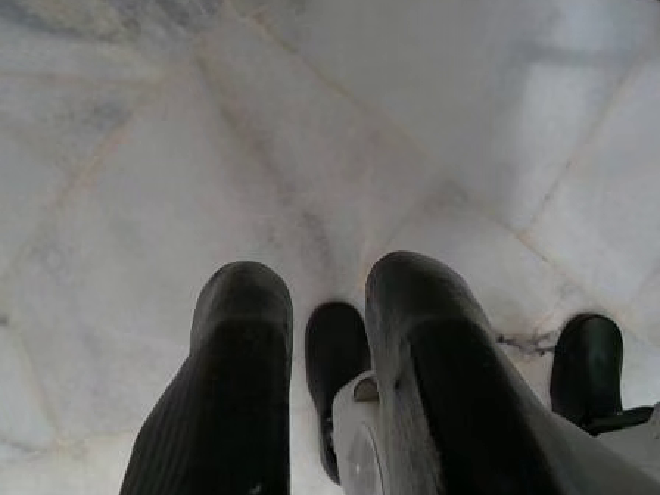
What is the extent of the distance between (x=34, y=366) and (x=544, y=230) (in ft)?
1.886

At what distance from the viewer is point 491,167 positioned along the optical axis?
0.670m

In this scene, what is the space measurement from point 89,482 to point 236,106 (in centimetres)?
43.8

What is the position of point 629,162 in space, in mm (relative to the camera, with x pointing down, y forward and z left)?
(-93, 685, -329)

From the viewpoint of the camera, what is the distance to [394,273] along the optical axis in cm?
9.4

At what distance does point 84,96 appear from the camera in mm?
640

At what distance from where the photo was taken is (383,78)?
0.660 metres

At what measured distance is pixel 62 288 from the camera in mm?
632

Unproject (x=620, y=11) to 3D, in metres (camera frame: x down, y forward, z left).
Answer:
(-0.261, 0.690, -0.320)

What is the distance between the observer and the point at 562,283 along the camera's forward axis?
674 millimetres

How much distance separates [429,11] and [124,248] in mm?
418

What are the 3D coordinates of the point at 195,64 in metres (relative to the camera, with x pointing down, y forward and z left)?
(-0.199, 0.646, 0.146)

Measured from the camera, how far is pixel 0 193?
0.632 meters

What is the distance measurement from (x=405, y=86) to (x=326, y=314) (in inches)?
10.30

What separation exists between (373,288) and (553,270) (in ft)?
2.041

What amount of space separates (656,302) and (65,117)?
67.7 cm

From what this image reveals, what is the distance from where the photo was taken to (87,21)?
0.642m

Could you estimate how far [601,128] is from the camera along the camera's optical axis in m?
0.685
